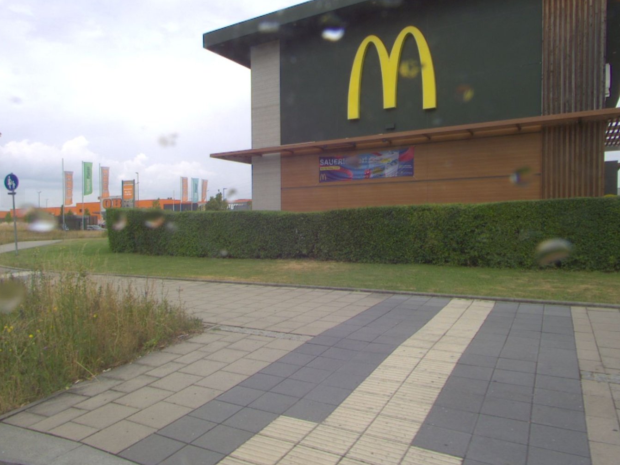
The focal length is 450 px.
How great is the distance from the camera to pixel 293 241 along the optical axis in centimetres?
1277

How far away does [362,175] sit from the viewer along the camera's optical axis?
18.1m

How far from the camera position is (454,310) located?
627 centimetres

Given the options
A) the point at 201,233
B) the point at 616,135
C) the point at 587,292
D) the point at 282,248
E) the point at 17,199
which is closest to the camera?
the point at 587,292

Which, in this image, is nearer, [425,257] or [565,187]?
[425,257]

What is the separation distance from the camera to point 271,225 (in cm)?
1296

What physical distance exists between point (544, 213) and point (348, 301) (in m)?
5.18

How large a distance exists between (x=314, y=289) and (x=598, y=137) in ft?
37.2

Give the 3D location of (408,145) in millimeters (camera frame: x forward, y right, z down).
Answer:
(17262, 3646, -3095)

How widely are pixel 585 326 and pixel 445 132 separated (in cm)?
1152

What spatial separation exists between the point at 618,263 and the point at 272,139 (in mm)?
14047

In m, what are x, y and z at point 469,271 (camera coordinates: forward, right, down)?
(9.76, 3.31, 0.78)

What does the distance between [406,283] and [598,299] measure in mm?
2845

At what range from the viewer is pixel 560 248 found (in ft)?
31.4

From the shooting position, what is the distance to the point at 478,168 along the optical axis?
52.8ft

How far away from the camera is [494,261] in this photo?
10243 mm

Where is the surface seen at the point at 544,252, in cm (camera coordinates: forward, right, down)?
(973, 480, 40)

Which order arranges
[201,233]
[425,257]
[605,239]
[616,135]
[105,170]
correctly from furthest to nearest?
[105,170], [616,135], [201,233], [425,257], [605,239]

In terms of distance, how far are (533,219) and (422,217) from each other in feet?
7.45

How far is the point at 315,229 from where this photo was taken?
12304 mm

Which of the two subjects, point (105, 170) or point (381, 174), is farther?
point (105, 170)

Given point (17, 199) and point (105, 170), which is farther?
point (105, 170)

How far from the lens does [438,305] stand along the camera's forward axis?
21.7 feet
